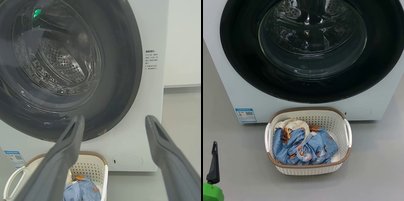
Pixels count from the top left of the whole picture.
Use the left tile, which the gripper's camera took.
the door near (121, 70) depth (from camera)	35 cm
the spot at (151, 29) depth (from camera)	34 cm
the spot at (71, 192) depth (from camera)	45 cm
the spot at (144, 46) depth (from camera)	36 cm
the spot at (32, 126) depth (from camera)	47 cm
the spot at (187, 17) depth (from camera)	87 cm
